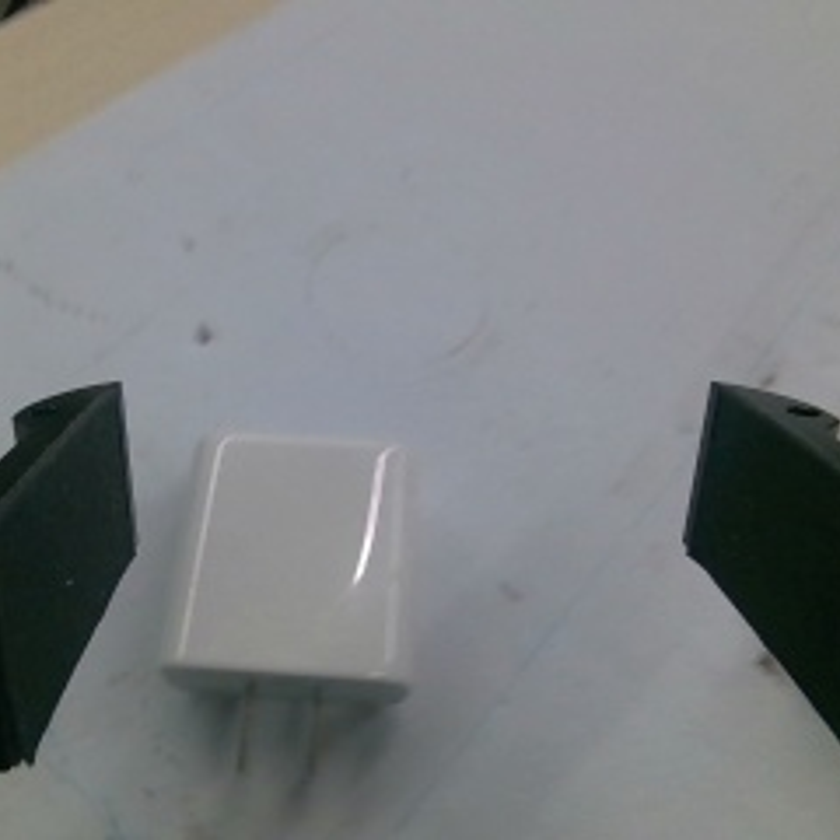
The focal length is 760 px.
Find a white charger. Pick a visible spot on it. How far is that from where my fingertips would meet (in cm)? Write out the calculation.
Where the fingertips would meet: at (412, 463), depth ~ 11.2 cm
White charger: at (288, 628), depth ~ 13.5 cm
Forward = object depth - fingertip depth = 13.5 - 11.2 = 2.3 cm
Right of the fingertips ~ -2.0 cm
Down from the fingertips ~ 3.1 cm
Straight-line distance = sqrt(forward**2 + right**2 + down**2) = sqrt(2.3**2 + (-2.0)**2 + 3.1**2) = 4.3 cm
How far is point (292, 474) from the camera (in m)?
0.15
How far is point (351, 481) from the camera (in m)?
0.15
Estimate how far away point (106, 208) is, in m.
0.20
